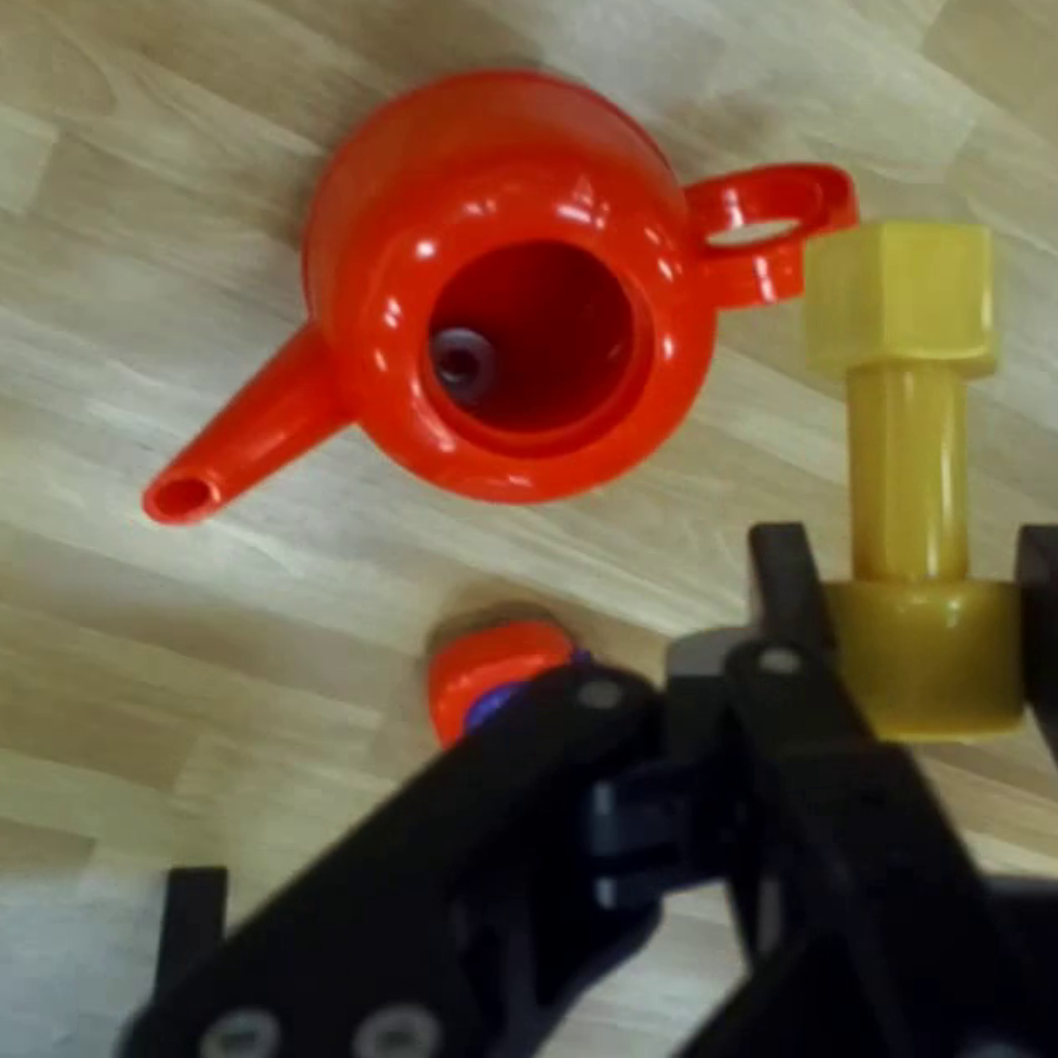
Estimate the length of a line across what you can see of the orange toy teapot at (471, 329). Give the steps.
True size ≈ 10.6 cm
Edges: (303, 237), (667, 438)
Size in the image = √((667 − 303)² + (438 − 237)²) = 416 px
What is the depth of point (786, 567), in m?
0.15
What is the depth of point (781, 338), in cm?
39.5
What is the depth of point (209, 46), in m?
0.32
